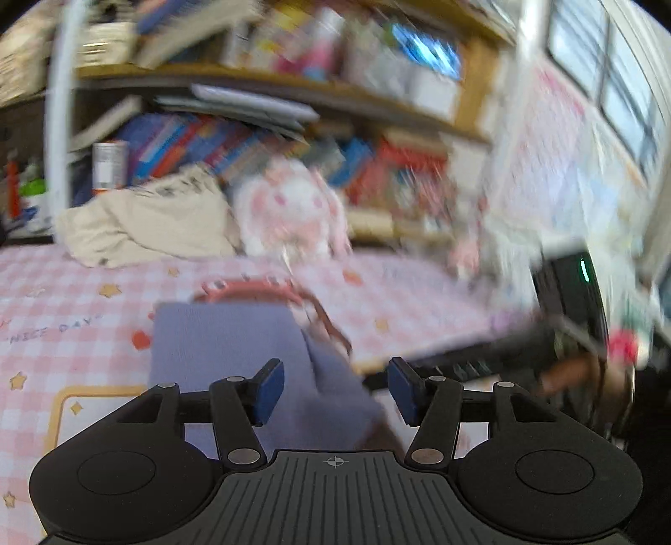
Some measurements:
From this vantage point, how far off is the surface at x=139, y=92 in millimetres? No need to be exact.
451 mm
From this vantage point, how far off is the surface at x=271, y=80 in millimetres? No need to be exact.
446 mm
From this vantage point, how far off is the surface at x=118, y=230 in millimetres? No need to be exact.
437 mm
From this vantage point, how far off is the surface at x=140, y=434 in millimetres? No need to be exact.
60 mm
